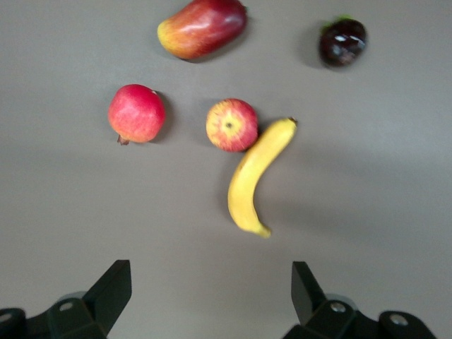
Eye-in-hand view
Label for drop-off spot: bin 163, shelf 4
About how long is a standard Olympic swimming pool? 50 metres
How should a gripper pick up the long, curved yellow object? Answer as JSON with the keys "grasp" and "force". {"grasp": "across the middle, with one jaw on each long side", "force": "gentle, to avoid bruising it"}
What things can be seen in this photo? There is a banana, an apple, a pomegranate, a red and yellow mango-like fruit, a dark round fruit with a green top, and two black gripper jaws on a grey surface.
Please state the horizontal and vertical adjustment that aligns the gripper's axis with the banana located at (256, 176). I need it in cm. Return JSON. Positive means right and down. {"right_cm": 5.0, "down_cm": -3.5}
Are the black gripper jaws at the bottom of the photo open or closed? Open, with a gap between them
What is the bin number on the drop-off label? Bin 163
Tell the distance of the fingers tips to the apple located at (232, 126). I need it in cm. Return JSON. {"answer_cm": 23.4}
